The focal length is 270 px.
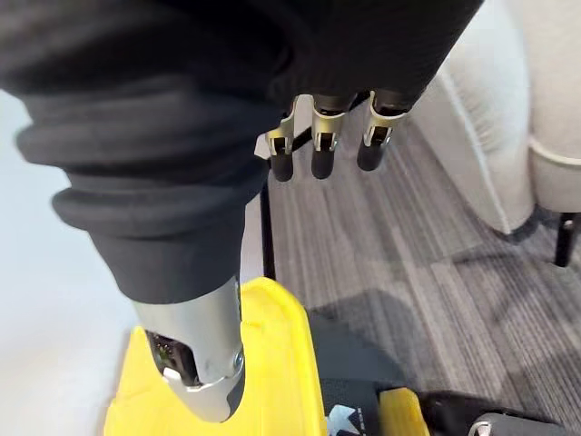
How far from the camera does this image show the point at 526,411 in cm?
40.3

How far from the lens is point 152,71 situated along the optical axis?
3.8cm

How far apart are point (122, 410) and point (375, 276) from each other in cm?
53.3

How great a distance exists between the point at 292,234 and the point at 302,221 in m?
0.054

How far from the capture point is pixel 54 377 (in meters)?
0.364

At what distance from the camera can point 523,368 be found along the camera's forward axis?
0.427 meters

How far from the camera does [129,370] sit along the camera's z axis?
0.393 metres

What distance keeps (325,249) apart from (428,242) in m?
0.264

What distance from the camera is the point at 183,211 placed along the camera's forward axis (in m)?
0.044

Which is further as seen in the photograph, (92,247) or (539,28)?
(92,247)

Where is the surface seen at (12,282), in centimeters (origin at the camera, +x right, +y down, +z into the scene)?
(-37.7, 7.7, 37.1)

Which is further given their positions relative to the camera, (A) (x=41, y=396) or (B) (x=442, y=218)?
(B) (x=442, y=218)

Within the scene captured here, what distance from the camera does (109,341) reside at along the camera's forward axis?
434 millimetres

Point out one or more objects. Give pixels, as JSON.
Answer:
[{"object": "pale upholstered seat", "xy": [496, 109]}]

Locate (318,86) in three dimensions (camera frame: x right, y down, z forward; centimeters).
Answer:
(0.8, -3.5, 6.9)

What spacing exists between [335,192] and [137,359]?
2.130 feet

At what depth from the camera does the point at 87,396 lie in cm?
38.3

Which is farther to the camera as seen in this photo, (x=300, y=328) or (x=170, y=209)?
(x=300, y=328)
